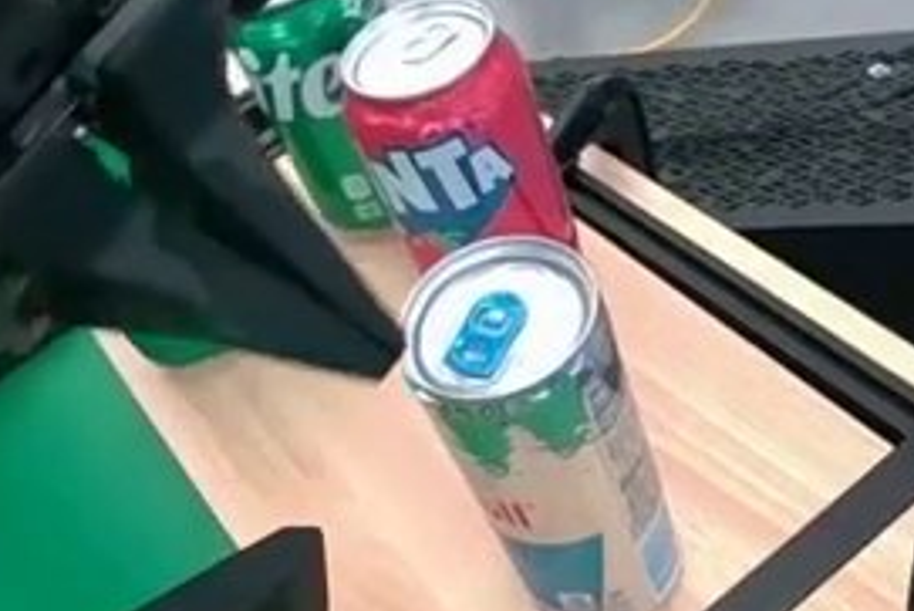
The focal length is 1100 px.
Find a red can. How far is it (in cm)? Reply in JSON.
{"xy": [453, 116], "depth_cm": 36.1}
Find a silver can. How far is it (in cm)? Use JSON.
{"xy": [544, 437], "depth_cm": 27.1}
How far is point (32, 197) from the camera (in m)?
0.188
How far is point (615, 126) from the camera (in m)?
0.563
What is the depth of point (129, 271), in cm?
20.1
